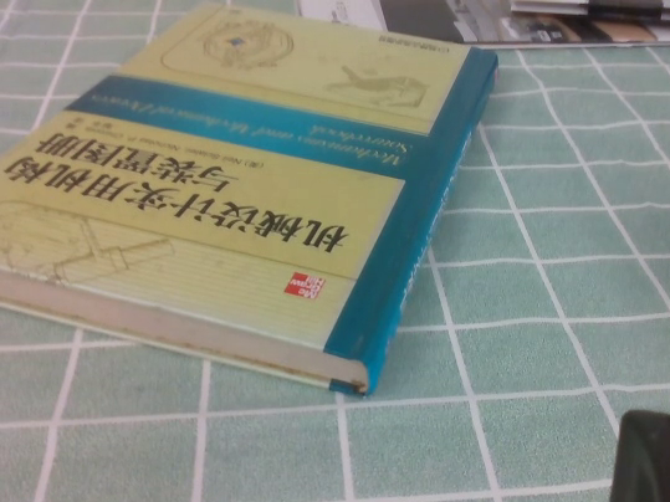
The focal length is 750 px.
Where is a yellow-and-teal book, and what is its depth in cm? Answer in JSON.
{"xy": [224, 188], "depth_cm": 33.2}
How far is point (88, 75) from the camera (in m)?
0.45
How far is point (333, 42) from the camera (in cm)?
44.3
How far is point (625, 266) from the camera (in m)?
0.34
